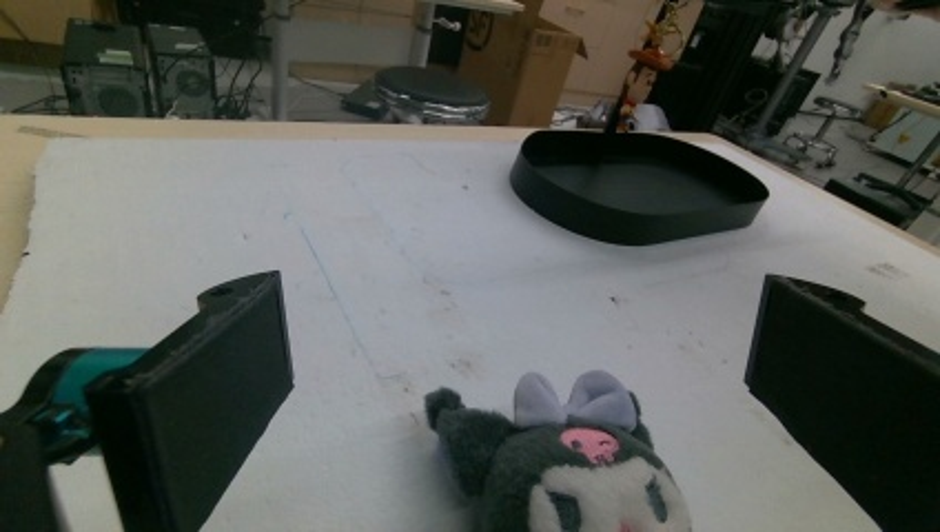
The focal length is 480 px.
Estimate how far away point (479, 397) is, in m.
0.225
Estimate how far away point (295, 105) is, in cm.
205.1
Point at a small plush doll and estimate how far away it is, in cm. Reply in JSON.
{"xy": [562, 471], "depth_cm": 14.6}
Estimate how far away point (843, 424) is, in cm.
6.9
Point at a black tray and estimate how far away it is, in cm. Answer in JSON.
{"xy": [635, 189], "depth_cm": 48.5}
